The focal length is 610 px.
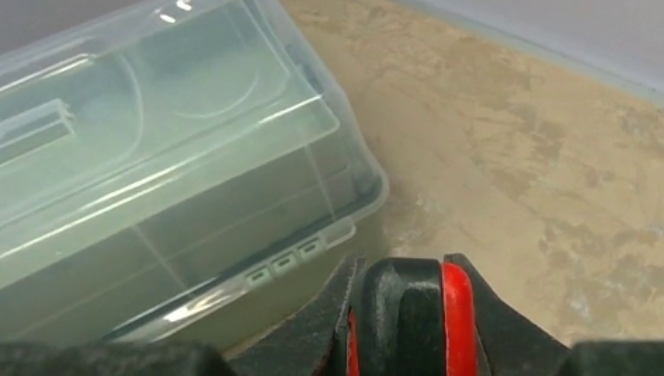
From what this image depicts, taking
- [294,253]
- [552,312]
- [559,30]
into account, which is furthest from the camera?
[559,30]

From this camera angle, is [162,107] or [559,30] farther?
[559,30]

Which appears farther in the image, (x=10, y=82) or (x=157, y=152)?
(x=10, y=82)

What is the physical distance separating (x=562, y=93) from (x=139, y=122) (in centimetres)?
42.6

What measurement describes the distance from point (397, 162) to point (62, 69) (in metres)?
0.305

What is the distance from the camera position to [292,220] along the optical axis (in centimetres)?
42.8

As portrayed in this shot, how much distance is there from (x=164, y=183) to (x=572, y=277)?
332 millimetres

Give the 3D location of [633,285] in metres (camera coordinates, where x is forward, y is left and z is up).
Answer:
(0.480, -0.249, -0.081)

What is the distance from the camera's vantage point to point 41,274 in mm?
374

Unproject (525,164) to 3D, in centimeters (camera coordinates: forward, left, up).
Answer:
(57.0, -18.7, 2.2)

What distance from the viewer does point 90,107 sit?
16.15 inches

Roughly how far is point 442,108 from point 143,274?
35.4 cm

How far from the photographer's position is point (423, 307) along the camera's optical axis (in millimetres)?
98

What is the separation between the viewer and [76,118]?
0.407m

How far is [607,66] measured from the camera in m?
0.621

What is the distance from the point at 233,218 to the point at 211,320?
8.3 cm

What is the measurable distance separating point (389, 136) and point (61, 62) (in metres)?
0.308

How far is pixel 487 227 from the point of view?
0.541 meters

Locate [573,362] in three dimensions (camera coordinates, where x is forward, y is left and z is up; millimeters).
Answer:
(34, -14, -10)

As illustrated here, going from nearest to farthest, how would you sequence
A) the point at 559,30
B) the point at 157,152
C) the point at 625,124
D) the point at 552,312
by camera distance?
the point at 157,152, the point at 552,312, the point at 625,124, the point at 559,30

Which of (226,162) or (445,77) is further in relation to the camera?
(445,77)

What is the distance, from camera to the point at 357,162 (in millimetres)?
422

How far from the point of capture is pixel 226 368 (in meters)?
0.036
